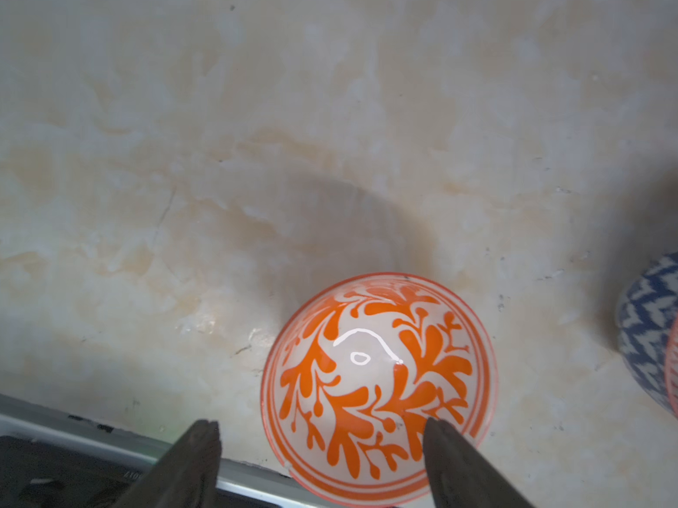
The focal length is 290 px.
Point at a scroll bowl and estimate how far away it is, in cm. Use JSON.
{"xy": [380, 384], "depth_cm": 18.0}
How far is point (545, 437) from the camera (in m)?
0.212
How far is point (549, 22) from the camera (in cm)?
17.0
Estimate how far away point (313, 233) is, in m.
0.179
